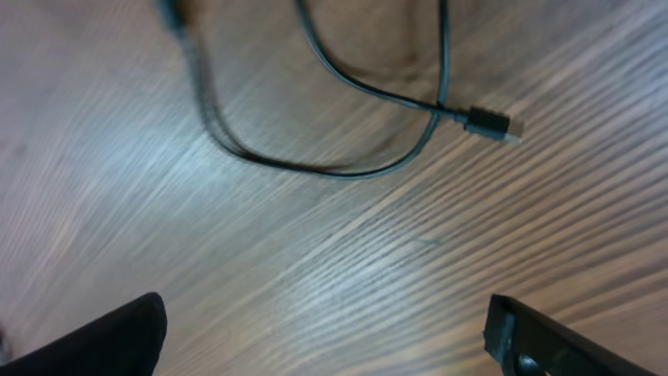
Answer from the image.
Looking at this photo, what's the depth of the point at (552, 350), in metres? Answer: 0.071 m
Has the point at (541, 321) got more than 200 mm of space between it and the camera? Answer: no
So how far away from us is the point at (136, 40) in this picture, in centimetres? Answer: 16.2 cm
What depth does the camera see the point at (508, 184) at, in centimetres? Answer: 16.8 cm
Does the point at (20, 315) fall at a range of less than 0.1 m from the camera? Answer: no
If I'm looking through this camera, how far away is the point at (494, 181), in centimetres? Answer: 16.8 cm
